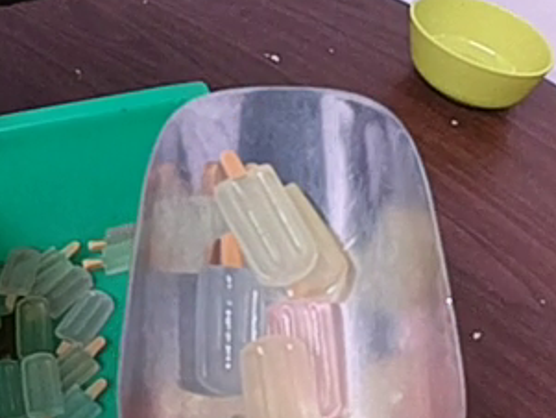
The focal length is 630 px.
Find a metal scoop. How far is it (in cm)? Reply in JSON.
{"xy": [340, 147], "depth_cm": 13.0}
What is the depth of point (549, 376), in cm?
30.6
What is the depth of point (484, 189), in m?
0.39
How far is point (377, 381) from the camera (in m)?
0.11
